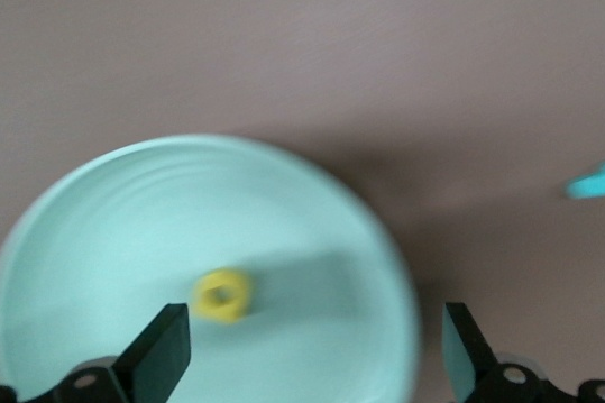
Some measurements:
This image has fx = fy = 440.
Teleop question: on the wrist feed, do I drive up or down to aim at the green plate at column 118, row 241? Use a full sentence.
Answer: To be aimed dead at the green plate, I should move in my camera view up.
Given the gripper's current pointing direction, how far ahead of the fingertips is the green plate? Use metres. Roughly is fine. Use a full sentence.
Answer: The fingertips would draw even with the green plate after a forward move of 0.05 m.
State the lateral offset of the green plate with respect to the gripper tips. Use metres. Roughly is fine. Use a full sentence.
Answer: The left-right offset of the green plate with respect to the end effector is 0.10 m left.
